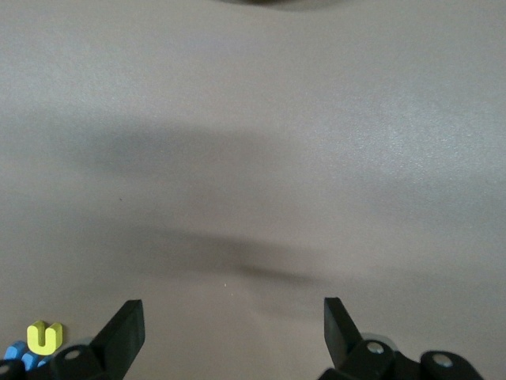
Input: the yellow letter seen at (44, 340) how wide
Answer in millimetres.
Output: 26mm.
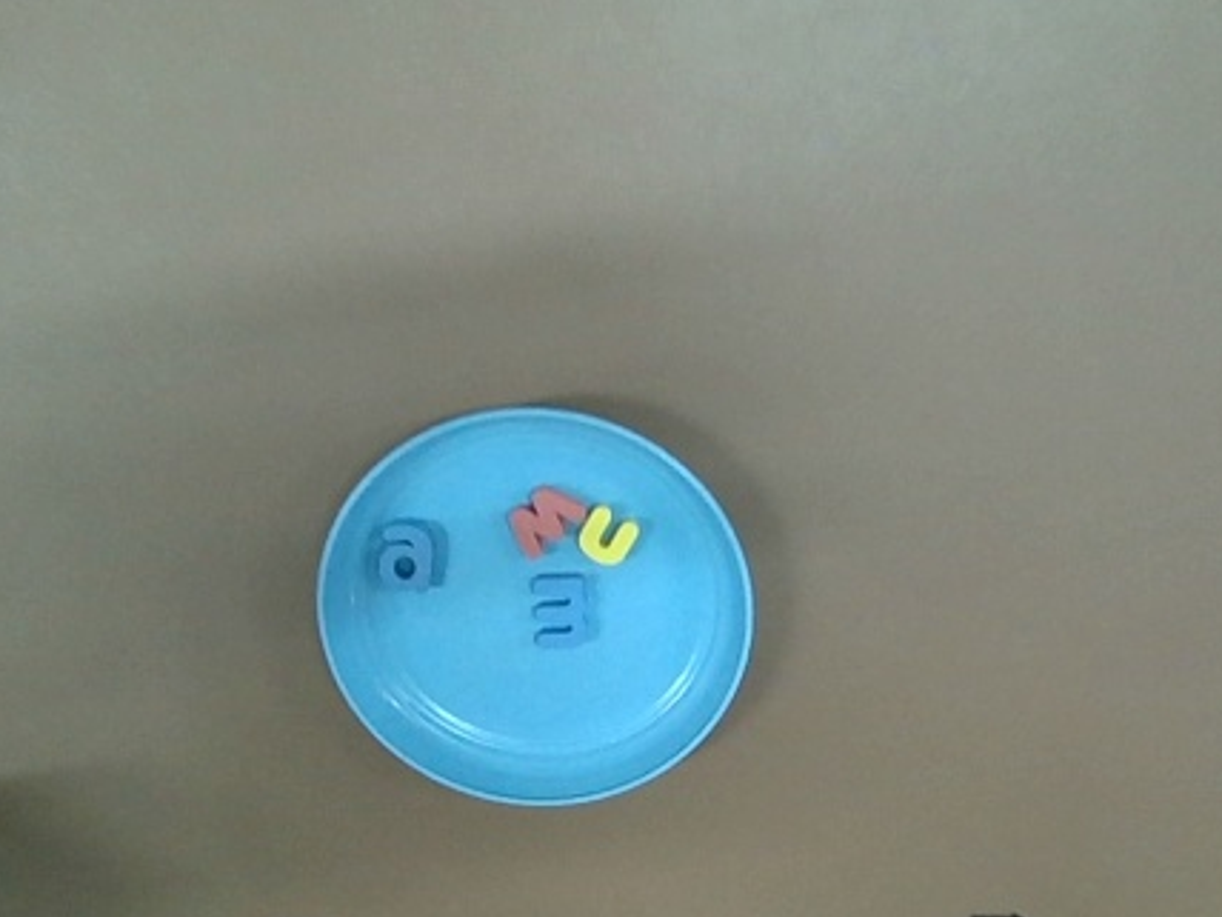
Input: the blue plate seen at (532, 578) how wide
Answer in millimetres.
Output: 196mm.
